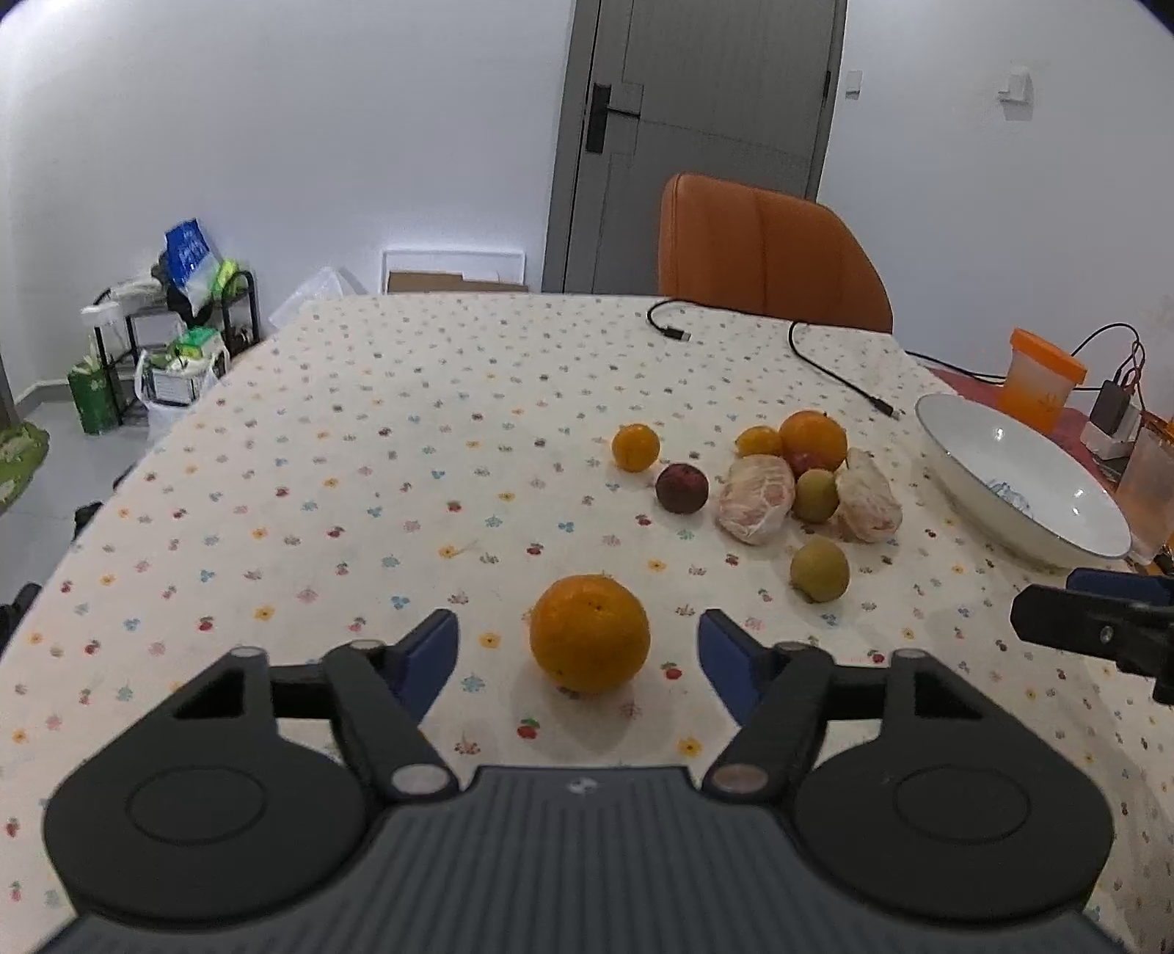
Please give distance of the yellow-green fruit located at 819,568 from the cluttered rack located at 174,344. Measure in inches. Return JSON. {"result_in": 70.6}
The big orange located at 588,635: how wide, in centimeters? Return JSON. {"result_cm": 4.0}
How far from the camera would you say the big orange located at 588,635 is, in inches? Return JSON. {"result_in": 6.4}
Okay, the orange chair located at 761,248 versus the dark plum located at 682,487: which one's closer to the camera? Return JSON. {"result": "dark plum"}
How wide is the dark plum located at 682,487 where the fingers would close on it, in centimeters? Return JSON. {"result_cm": 2.6}
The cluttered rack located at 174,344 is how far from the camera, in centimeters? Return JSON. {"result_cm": 129.5}
